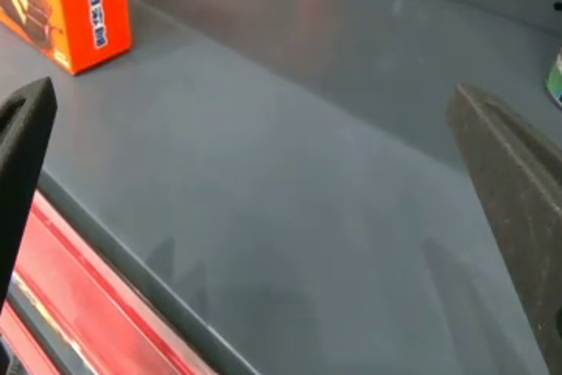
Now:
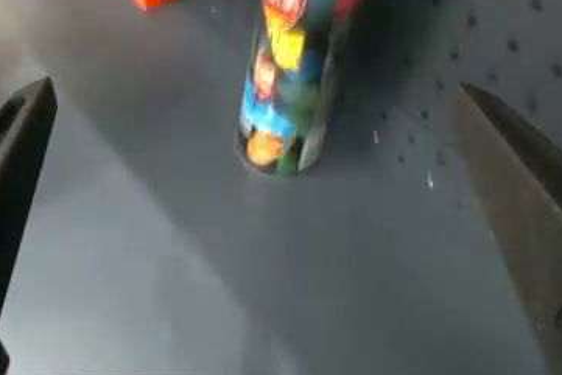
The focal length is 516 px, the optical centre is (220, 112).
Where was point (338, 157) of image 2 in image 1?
out of view
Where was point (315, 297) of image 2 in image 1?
out of view
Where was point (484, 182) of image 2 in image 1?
on the gripper
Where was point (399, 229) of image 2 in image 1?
out of view
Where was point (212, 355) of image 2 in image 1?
out of view
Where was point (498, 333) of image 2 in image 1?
out of view
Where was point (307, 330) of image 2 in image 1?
out of view
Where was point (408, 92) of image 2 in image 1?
out of view
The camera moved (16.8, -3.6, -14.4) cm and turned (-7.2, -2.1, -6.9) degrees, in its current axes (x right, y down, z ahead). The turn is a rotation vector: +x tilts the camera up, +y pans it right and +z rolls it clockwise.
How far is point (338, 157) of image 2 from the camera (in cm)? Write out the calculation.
Same point in image 1: out of view, so can't triangulate
Depth by eye ≈ 39.0 cm
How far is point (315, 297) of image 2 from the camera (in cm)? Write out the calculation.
Same point in image 1: out of view, so can't triangulate
Depth by eye ≈ 31.9 cm
